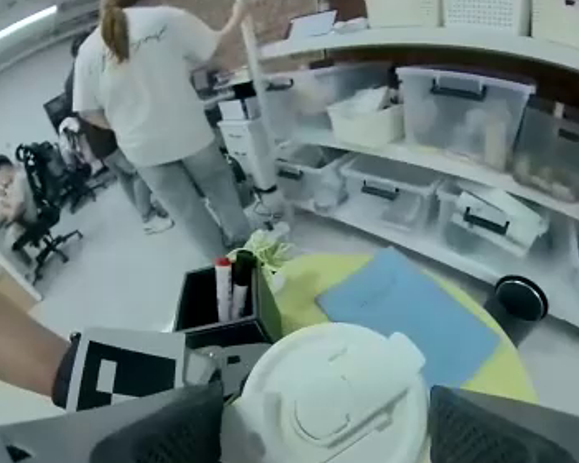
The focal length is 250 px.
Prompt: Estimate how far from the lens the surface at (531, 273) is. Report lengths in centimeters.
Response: The camera is 77 cm from the surface at (531, 273).

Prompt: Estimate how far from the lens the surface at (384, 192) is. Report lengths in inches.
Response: It's about 40 in away.

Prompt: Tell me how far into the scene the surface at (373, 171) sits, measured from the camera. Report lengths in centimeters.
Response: Roughly 109 cm from the viewpoint.

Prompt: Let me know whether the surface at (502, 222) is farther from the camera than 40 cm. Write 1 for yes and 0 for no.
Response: 1

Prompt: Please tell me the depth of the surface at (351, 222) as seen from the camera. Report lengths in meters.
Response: That's 1.33 m.

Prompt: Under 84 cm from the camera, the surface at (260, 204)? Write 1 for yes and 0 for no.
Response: 0

